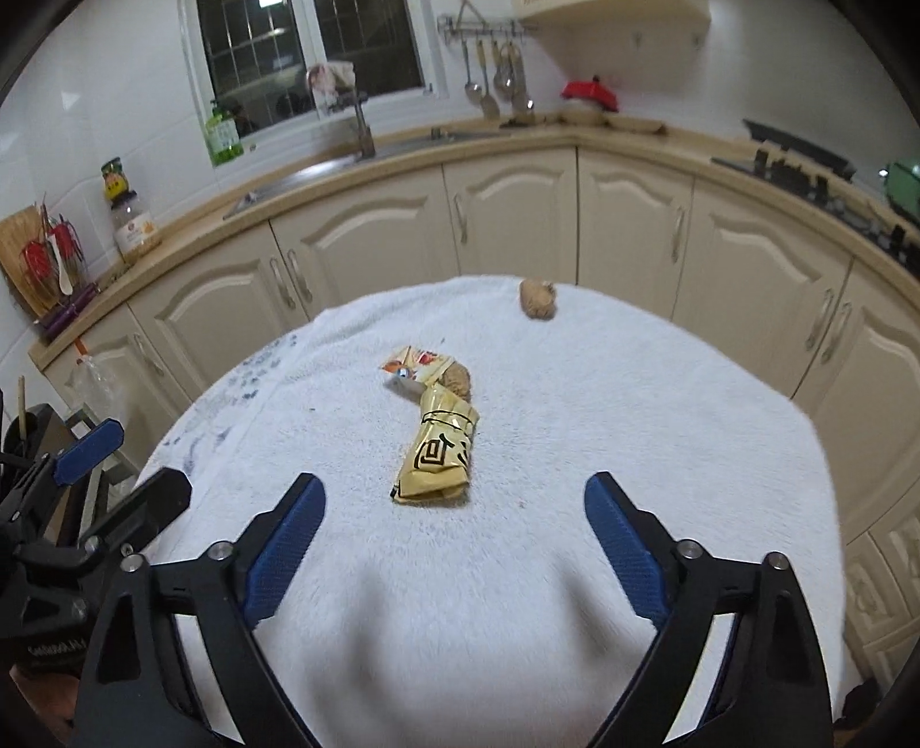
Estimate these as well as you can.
Prompt: i need the depth for the white towel @ (517, 603)
Roughly is fine.
Response: 14 cm

Prompt: In this image, is the brown crumpled ball @ (537, 300) narrower than 1 cm? True or false?
Response: false

Prompt: how far away is the crumpled gold wrapper @ (438, 454) from the camera in this shot
Roughly is fine.
Response: 19 cm

